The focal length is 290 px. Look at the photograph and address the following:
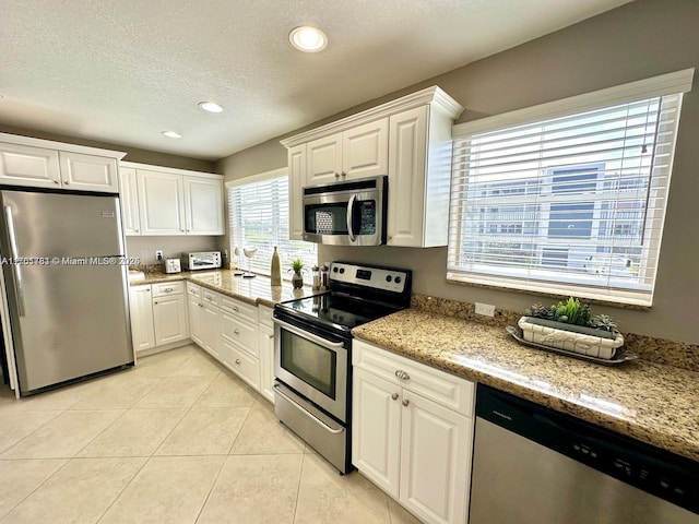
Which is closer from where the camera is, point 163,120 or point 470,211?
point 470,211

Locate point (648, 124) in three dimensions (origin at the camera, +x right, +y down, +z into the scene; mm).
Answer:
(1314, -603, 1273)

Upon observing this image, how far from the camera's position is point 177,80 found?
1.92m

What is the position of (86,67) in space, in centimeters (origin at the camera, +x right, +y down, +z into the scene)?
(-160, -118, 176)

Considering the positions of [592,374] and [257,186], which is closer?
[592,374]

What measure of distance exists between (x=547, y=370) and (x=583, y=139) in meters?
1.14

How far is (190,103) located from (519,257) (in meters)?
2.61

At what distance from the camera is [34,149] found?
7.77ft

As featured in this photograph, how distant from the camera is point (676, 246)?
4.02 ft

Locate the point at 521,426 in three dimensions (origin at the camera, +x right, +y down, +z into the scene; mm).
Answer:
(638, 610, 1073)

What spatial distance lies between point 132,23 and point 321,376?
2.10 m

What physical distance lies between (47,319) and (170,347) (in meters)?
1.24

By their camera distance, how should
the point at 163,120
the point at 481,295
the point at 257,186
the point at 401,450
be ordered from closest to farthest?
the point at 401,450
the point at 481,295
the point at 163,120
the point at 257,186

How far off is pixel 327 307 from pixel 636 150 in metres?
1.84

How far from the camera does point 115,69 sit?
1.78 metres

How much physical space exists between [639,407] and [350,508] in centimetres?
142

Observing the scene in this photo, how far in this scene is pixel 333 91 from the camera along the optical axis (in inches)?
82.5

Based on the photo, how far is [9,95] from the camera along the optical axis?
213cm

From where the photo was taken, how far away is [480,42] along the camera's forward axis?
5.07 ft

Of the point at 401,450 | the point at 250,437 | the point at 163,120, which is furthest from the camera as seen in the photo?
the point at 163,120

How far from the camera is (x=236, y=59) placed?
5.56ft

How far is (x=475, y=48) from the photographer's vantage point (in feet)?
5.26

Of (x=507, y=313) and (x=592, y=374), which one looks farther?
(x=507, y=313)
